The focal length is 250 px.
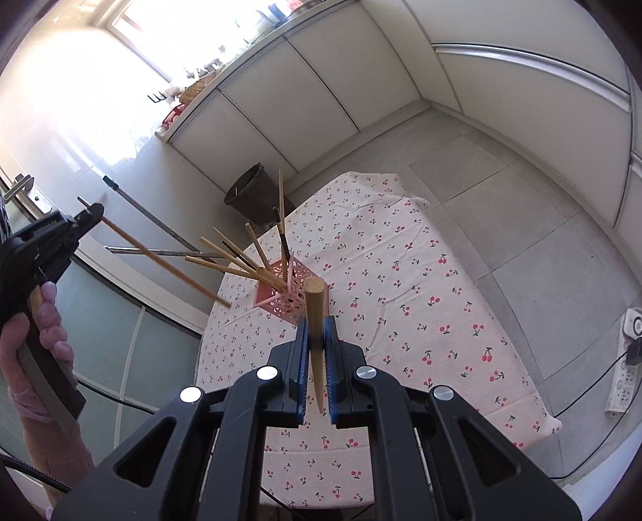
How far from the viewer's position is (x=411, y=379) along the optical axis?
0.860 ft

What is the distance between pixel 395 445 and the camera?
0.142 ft

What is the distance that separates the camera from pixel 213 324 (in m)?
0.62

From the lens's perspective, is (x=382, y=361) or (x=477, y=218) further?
(x=477, y=218)

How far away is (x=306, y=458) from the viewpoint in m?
0.27

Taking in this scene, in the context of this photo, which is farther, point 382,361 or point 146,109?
point 146,109

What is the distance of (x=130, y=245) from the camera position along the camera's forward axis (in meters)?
0.66

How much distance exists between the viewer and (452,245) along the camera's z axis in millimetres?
605

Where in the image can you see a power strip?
(626, 361)

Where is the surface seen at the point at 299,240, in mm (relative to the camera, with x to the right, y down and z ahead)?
(-38, -56, 561)

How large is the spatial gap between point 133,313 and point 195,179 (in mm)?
863

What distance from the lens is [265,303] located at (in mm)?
355

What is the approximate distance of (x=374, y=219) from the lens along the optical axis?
0.46 m

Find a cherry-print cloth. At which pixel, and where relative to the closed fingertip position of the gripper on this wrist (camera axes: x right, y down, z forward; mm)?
[401,289], offset (122, -2, 214)

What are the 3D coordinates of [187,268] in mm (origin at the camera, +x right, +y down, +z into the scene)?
(-496, 12, 863)

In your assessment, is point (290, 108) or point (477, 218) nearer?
point (477, 218)

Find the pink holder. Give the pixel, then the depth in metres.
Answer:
(289, 295), 0.341 metres

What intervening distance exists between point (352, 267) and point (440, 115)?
1084 millimetres

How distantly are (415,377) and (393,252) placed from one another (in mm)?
202

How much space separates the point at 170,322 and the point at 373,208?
60.0 centimetres
